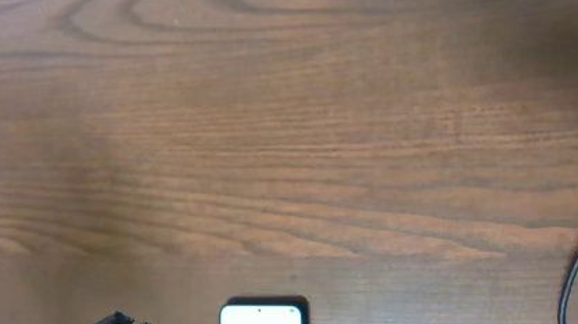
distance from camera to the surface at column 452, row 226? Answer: 318 millimetres
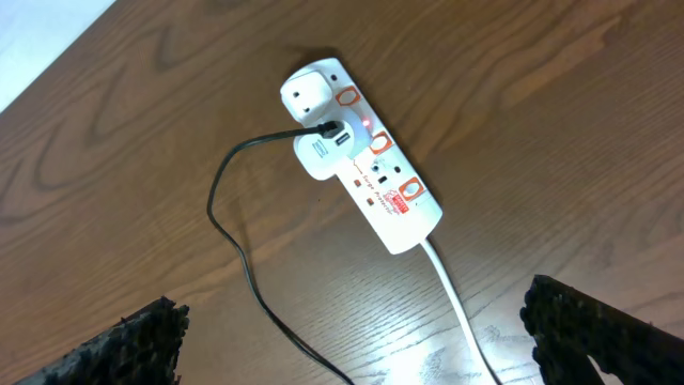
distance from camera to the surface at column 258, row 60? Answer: 378 millimetres
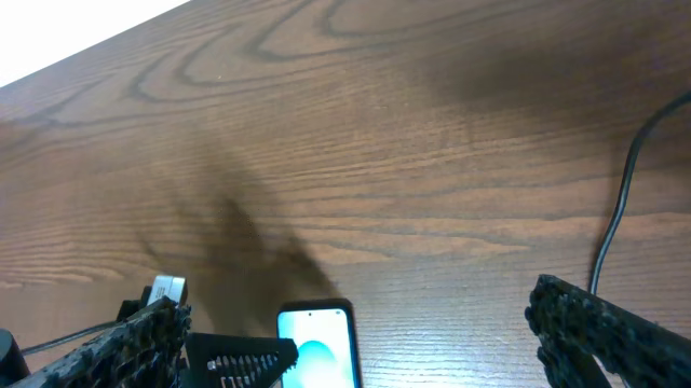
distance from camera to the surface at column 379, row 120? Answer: 328 millimetres
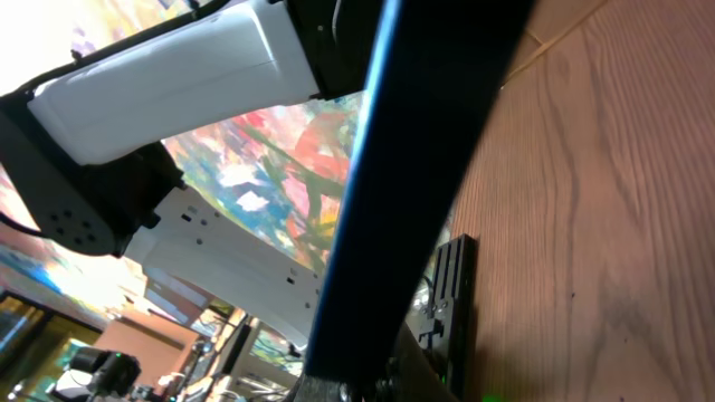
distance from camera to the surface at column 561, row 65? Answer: 562 millimetres
